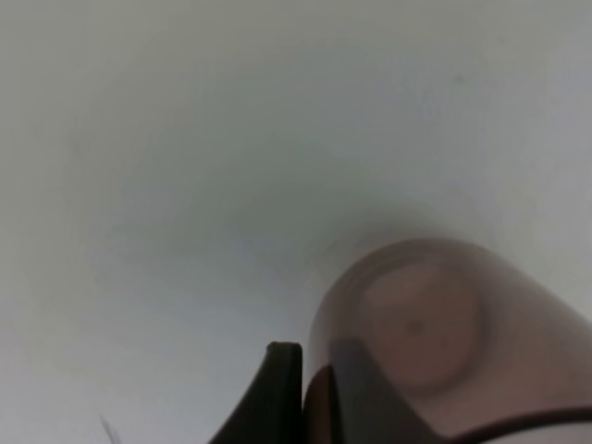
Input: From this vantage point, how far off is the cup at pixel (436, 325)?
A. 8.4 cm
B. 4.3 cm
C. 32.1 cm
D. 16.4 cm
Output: D
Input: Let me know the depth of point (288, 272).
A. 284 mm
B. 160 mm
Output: B
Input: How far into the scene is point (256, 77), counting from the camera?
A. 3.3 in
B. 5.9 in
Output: B
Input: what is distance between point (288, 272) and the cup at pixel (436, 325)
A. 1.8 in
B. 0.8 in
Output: A
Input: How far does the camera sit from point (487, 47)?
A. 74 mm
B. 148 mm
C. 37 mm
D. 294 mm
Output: B
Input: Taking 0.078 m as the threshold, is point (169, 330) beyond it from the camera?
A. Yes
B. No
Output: A
